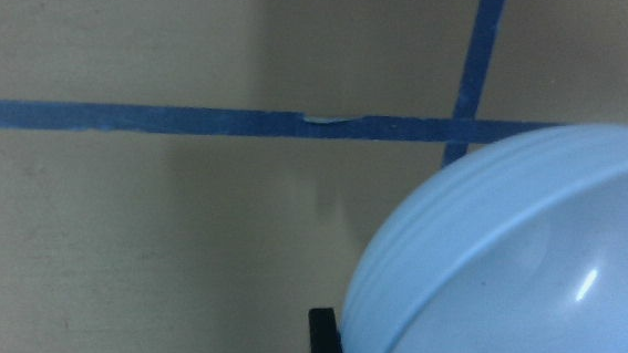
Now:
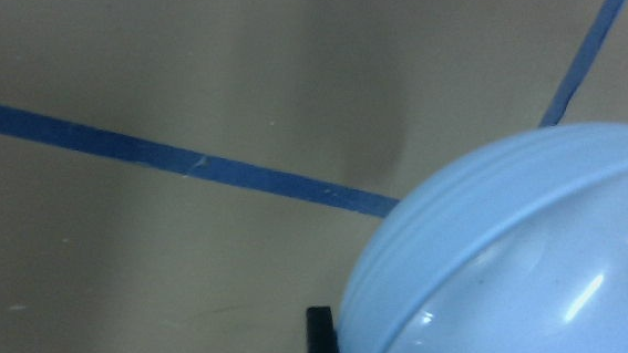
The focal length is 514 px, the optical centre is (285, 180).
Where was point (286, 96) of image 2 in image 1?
out of view
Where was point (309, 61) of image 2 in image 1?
out of view
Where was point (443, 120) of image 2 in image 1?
out of view
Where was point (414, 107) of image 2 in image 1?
out of view
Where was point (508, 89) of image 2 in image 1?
out of view
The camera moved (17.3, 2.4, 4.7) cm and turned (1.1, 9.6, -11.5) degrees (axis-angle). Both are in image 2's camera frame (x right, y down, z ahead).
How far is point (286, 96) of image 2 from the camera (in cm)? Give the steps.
In image 1: out of view, so can't triangulate
Depth by eye ≈ 20.2 cm
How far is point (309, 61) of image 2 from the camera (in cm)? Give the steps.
In image 1: out of view, so can't triangulate
Depth by eye ≈ 19.9 cm
